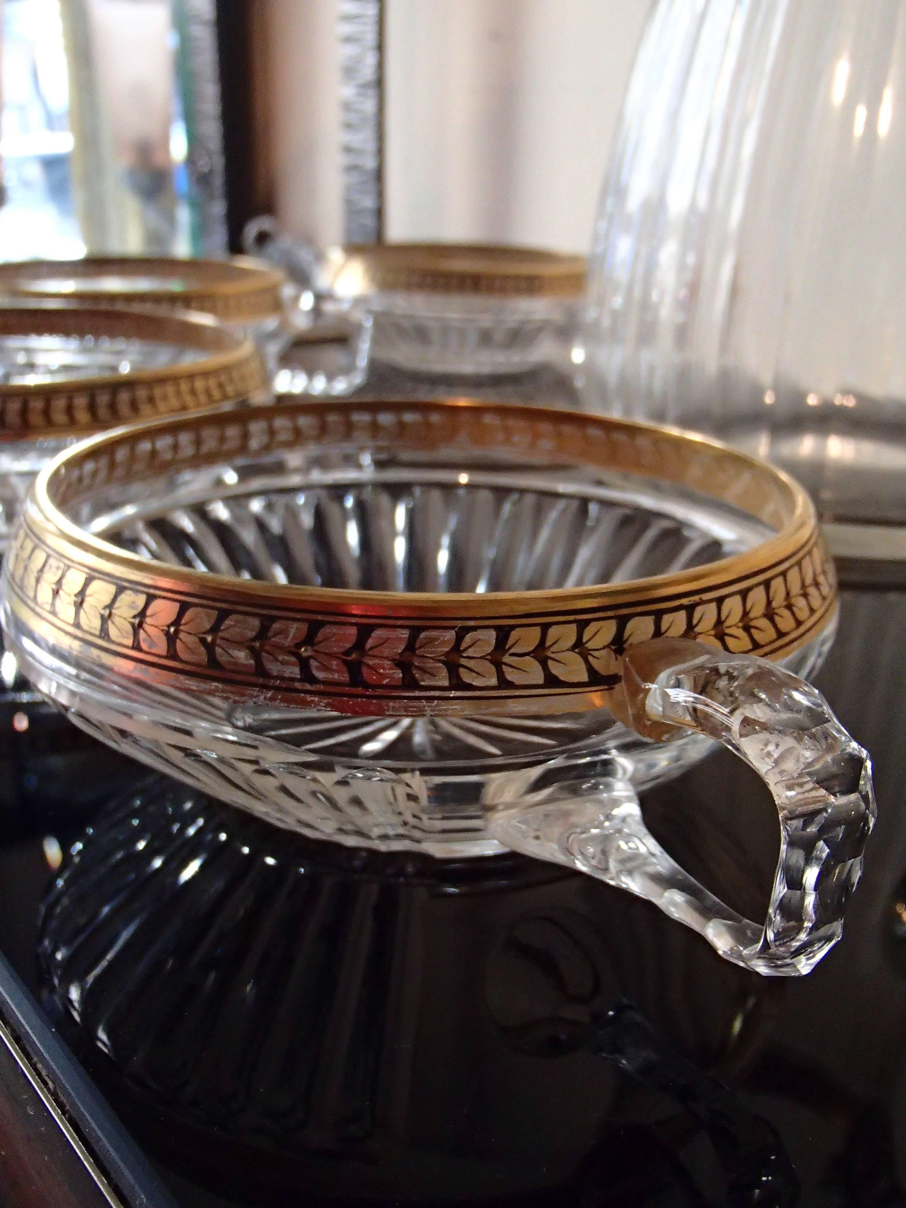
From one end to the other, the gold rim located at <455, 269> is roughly 0.097 m.
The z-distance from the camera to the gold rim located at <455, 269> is 0.642 m.
